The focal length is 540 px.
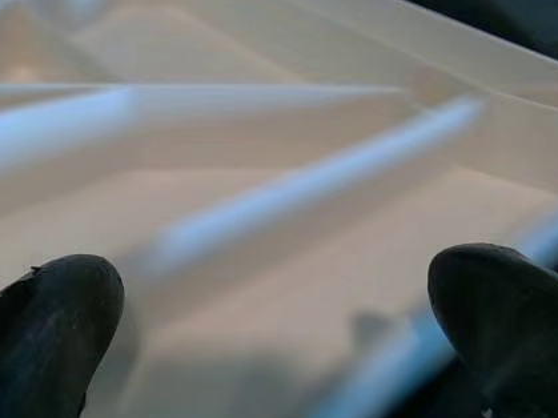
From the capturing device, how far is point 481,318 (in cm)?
9.1

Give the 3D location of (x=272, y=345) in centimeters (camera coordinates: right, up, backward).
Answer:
(-0.2, -3.4, -13.5)

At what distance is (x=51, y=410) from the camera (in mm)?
70

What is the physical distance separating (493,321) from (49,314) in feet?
0.222

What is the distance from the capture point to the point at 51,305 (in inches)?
2.96

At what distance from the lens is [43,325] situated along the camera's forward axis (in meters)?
0.072

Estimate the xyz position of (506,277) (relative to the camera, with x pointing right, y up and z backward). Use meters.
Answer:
(0.035, -0.011, -0.085)

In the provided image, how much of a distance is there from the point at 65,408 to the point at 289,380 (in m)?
0.063

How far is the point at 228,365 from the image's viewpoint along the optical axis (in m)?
0.129

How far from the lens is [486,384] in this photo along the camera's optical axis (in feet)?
0.287

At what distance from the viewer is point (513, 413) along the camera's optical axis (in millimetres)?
79

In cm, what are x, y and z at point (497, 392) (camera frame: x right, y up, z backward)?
(3.3, -2.8, -8.3)

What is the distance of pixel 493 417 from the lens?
85mm

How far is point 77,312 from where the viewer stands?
8.3 centimetres
